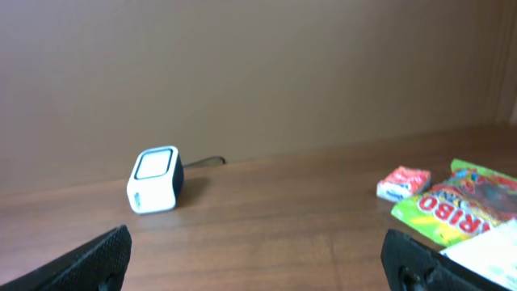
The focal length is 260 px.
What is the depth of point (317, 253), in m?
0.34
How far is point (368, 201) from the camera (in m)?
0.42
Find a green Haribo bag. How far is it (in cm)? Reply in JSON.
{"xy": [460, 205], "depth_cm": 33.5}
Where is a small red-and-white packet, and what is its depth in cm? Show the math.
Position in the image: (405, 182)
Edges: (376, 192), (429, 172)
Apparent size = sqrt((429 - 376)**2 + (192 - 172)**2) = 57 px
Actual size ~ 8.8 cm
Distance = focal length * actual size / apparent size = 260 * 8.8 / 57 = 40.1 cm
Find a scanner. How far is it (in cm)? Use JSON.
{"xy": [155, 178], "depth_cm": 49.6}
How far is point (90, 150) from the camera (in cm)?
65.2
